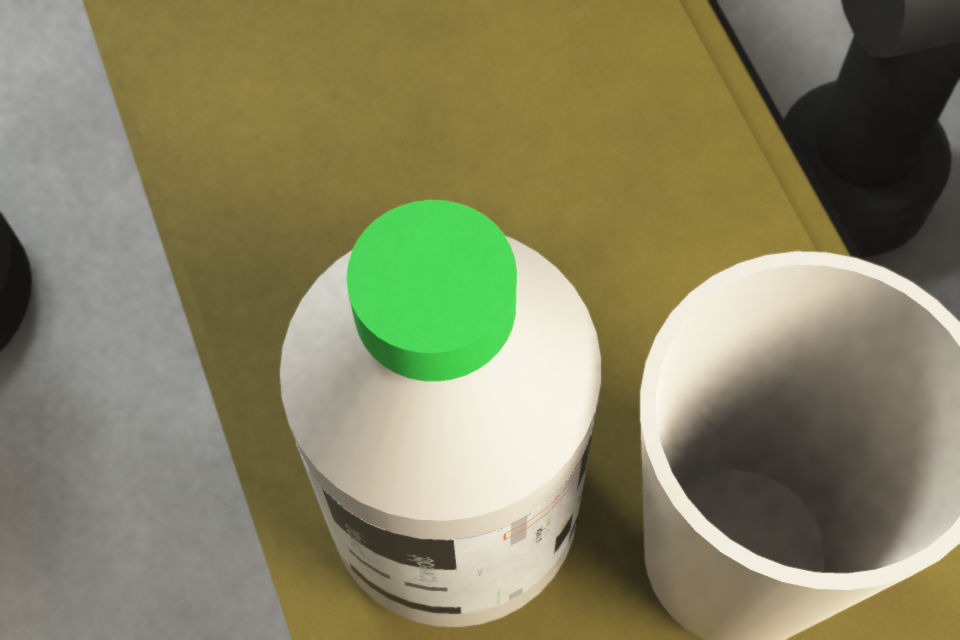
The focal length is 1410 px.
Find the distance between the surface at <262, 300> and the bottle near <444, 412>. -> Approximately 6 inches.
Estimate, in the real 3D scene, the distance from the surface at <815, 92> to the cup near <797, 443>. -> Approximately 10 inches.
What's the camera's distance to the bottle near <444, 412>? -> Approximately 10 inches.
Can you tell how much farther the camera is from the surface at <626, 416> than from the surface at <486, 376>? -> Approximately 5 inches.
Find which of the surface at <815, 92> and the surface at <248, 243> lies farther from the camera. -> The surface at <815, 92>.
